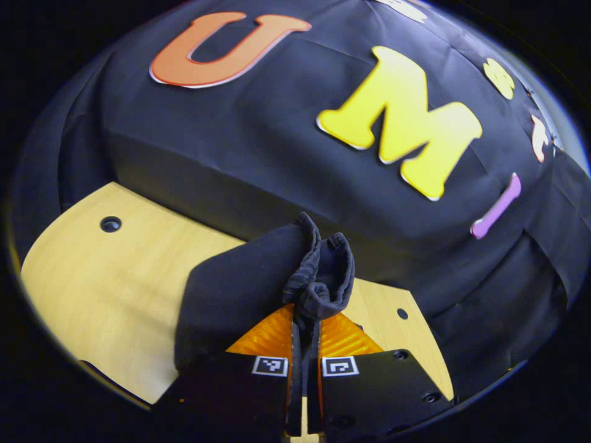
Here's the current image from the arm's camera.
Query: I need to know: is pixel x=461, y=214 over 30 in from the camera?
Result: no
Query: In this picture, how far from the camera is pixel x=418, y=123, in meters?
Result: Approximately 0.294 m.
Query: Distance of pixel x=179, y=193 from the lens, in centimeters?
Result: Approximately 40.9 cm.
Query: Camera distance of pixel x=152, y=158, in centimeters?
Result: Depth: 34.6 cm.
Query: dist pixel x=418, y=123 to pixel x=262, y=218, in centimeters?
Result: Best guess: 40.9 cm.
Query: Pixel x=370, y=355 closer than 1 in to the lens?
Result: no
